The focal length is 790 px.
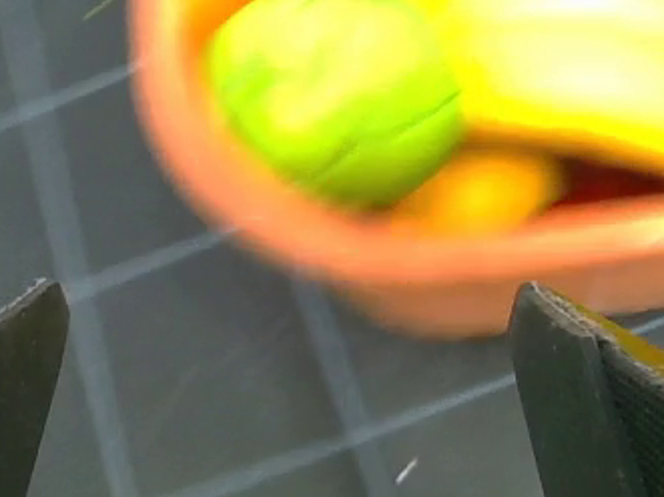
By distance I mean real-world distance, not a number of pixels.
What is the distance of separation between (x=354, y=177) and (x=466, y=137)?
0.050 meters

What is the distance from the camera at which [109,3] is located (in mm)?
419

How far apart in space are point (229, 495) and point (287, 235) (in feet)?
0.595

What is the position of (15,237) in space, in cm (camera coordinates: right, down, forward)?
(-15.7, -0.6, 38.1)

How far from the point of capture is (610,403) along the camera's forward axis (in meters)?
0.107

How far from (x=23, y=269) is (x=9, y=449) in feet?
0.891

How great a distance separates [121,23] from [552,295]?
340 millimetres

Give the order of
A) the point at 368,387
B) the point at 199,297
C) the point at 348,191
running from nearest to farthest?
the point at 348,191 < the point at 368,387 < the point at 199,297

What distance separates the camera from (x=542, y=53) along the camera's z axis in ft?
0.763

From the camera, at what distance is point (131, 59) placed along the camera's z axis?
405 millimetres

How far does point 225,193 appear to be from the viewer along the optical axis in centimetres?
18.8

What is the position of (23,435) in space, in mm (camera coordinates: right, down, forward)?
(-51, 31, 129)

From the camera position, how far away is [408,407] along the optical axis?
1.079 ft

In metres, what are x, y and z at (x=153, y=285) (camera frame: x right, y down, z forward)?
(-0.083, 0.017, 0.363)

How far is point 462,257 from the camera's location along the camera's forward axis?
17.9 cm

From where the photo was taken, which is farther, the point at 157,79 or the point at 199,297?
the point at 199,297

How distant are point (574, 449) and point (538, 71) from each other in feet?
0.458

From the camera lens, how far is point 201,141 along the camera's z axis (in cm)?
19.1

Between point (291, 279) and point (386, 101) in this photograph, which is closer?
point (386, 101)

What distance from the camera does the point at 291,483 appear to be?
1.069 ft

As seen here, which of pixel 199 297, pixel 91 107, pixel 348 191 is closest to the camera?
pixel 348 191

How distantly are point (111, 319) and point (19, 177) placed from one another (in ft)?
0.313

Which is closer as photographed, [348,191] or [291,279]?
[348,191]
